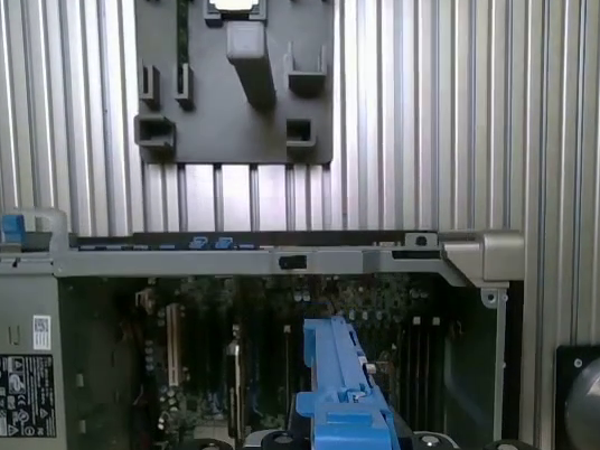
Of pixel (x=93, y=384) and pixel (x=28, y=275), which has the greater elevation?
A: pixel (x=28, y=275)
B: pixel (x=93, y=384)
A
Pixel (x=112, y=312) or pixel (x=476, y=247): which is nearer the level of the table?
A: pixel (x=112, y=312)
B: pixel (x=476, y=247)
A
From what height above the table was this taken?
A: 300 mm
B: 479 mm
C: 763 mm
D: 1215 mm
B
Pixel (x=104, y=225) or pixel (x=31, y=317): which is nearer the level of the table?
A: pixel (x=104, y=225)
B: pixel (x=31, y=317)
A
